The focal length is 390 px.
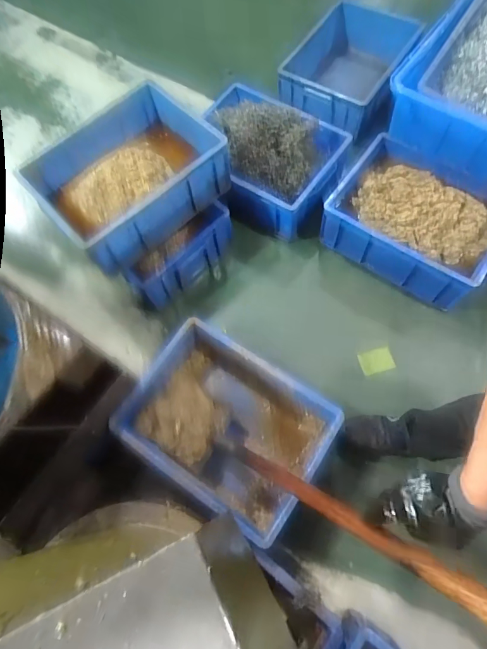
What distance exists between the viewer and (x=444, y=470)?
0.982m

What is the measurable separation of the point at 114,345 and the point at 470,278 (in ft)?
3.420

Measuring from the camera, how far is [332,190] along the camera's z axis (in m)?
1.193

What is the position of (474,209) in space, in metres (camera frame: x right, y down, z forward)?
(0.651, -0.326, 1.098)

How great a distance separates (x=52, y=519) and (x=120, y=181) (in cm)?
86.6

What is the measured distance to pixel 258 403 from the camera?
108.6cm

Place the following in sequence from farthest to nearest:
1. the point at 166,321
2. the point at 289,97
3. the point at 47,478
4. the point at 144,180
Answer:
the point at 289,97 > the point at 166,321 > the point at 144,180 > the point at 47,478

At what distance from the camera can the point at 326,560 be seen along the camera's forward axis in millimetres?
968

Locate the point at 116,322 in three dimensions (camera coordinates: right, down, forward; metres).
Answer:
(-0.408, -0.007, 1.244)

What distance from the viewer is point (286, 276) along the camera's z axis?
1230 mm

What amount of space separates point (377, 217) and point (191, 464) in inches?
34.25

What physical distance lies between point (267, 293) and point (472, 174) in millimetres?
678

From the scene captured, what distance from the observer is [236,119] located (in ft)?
3.817

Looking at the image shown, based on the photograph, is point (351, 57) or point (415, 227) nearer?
point (415, 227)

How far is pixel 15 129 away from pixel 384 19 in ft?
4.576

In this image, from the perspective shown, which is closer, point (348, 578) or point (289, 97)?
point (348, 578)

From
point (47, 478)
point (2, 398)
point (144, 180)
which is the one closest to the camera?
point (2, 398)

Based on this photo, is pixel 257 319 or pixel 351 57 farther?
pixel 351 57

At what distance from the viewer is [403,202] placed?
111.0 centimetres

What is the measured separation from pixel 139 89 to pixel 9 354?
2.577 feet

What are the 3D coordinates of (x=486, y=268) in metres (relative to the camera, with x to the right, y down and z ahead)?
(0.653, -0.150, 1.044)

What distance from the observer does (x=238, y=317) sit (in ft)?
3.987

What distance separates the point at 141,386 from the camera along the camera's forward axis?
1.011 metres
